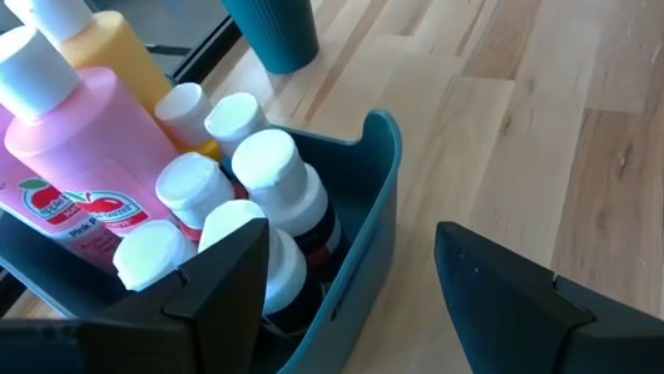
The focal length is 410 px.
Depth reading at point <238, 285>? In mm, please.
78 mm
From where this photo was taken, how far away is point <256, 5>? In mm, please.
302 mm
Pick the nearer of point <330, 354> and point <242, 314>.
point <242, 314>
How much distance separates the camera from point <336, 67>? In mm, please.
349 mm
